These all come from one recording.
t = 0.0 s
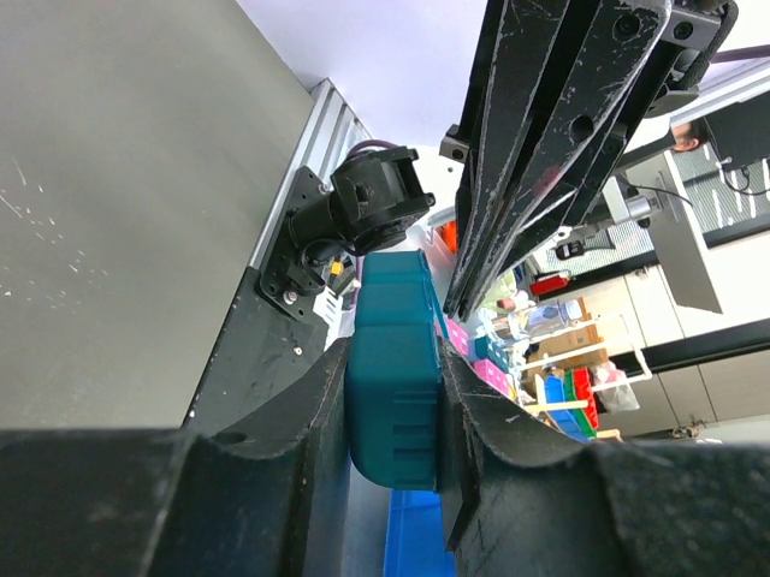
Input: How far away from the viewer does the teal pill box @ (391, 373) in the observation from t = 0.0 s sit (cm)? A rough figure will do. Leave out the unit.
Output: 11
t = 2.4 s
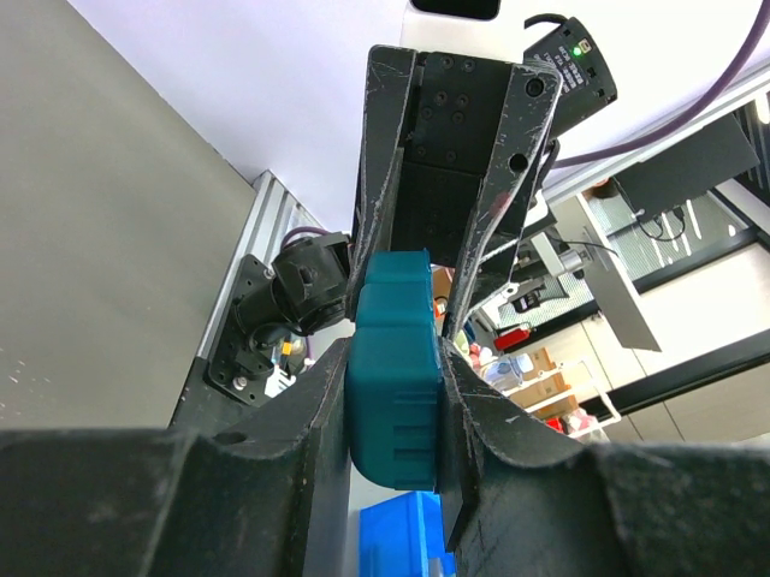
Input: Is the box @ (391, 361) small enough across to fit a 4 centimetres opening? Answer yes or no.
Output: yes
